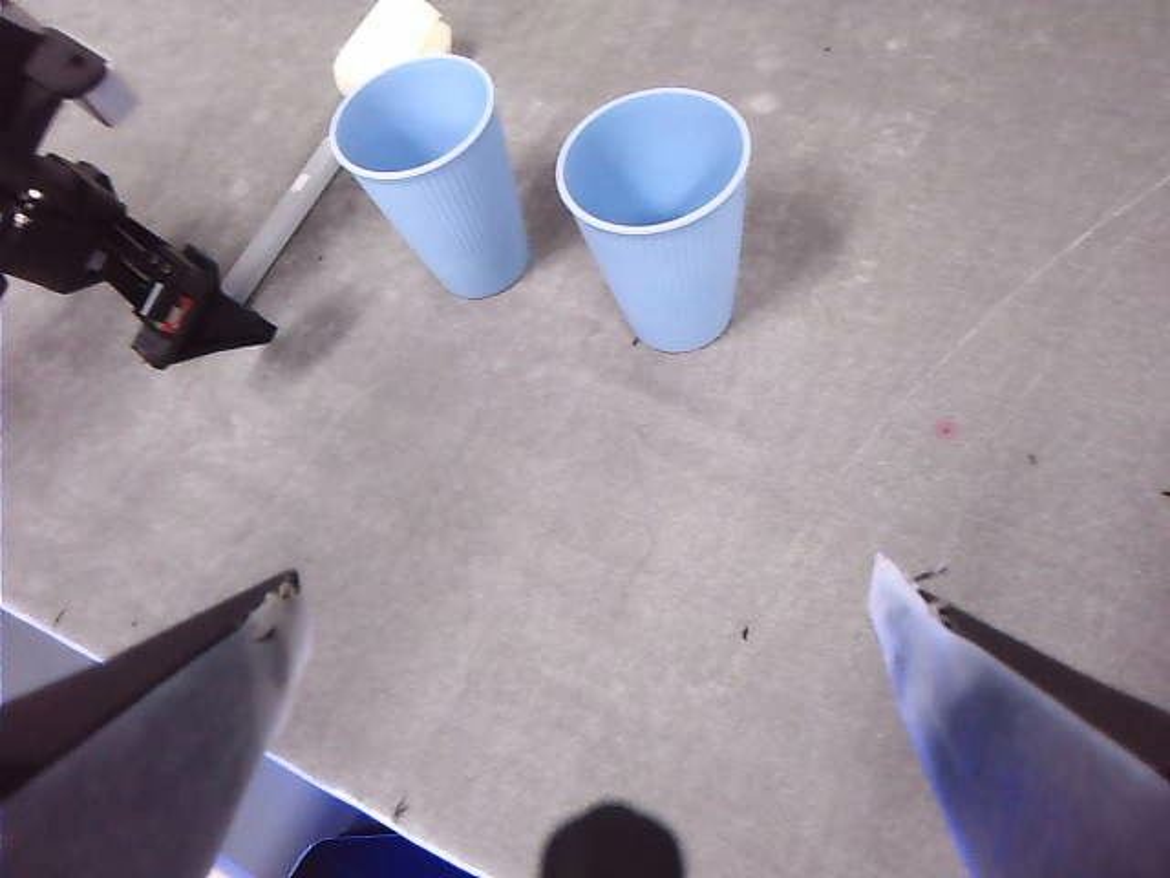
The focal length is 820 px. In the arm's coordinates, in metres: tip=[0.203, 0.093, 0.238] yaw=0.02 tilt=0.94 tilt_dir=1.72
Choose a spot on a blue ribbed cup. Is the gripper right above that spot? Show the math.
Blue ribbed cup: pixel (415, 132)
Spot straight below the gripper: (689, 808)
Offset right in the picture ≈ -0.122 m
Offset up in the picture ≈ 0.315 m
Picture right, in the arm's axes = (cos(yaw), sin(yaw)) = (cos(0.02), sin(0.02)) = (1.000, 0.020)
Picture up, in the arm's axes = (-sin(yaw), cos(yaw)) = (-0.020, 1.000)
Move = offset right × picture right + offset up × picture up = -0.122 × (1.000, 0.020) + 0.315 × (-0.020, 1.000) = (-0.128, 0.313) m
Target = tip + move = (0.203, 0.093) + (-0.128, 0.313) = (0.075, 0.406) m
Distance to move = √((-0.128)² + 0.313²) = 0.338 m
Lined up (within 0.02 m)? 0.338 ≥ 0.02, so no
